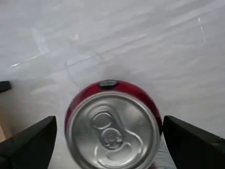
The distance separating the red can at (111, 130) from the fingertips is 2.8 cm.
